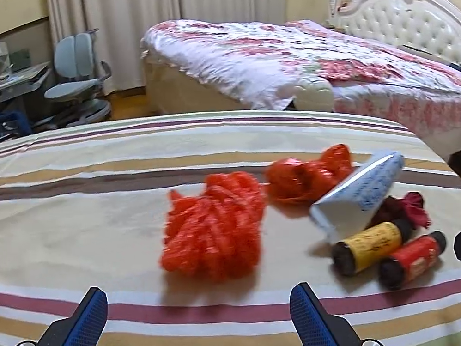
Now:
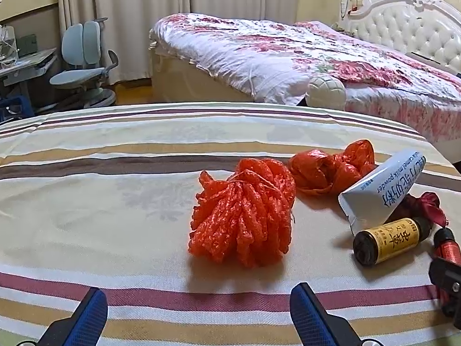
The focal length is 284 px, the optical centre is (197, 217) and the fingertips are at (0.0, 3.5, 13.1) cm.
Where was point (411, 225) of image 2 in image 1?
[391, 230]
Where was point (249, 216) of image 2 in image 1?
[215, 231]
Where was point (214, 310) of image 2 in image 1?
[187, 322]
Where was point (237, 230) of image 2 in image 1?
[205, 245]
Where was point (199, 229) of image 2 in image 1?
[169, 246]
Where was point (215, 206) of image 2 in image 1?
[183, 223]
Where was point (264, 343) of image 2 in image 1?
out of view
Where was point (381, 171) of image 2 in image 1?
[357, 175]
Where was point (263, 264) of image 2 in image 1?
[235, 277]
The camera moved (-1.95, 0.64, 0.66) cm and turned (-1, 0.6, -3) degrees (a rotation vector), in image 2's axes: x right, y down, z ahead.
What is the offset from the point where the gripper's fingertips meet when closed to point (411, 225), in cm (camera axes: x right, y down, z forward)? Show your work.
Match in image 1: (391, 230)
Lens distortion: too large to triangulate
Depth by eye ≈ 15.6 cm
Right of the camera ≈ 14.8 cm
Down from the camera ≈ 0.5 cm
Offset = (right, down, depth) − fingertips = (14.8, 0.5, 15.6) − (0.0, 3.5, 13.1) = (14.8, -3.0, 2.5) cm
Would the fingertips close on that exact spot? no
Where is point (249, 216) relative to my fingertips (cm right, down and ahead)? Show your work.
Match in image 1: (215, 231)
Lens distortion: small
Corrected for the turn = (215, 231) rotated by (1, -0.6, 3) degrees = (211, 227)
Parallax in x = 211 − 249 = -38 px
Pixels from centre = 211 − 197 = 14 px
Depth = (focal length × move right − pixels from centre × move ahead) ÷ parallax = (284 × (-1.95) − 14 × 0.66) ÷ (-38) = (-553.8 − 9.24) ÷ (-38) = -563.04 ÷ (-38) = 14.8 cm
Right of the camera = (x − centre x) × depth ÷ focal length = (249 − 197) × 14.8 ÷ 284 = 2.7 cm
Down from the camera = (y − centre y) × depth ÷ focal length = (216 − 217) × 14.8 ÷ 284 = -0.1 cm
Offset = (right, down, depth) − fingertips = (2.7, -0.1, 14.8) − (0.0, 3.5, 13.1) = (2.7, -3.6, 1.7) cm
Would the fingertips close on that exact spot? no
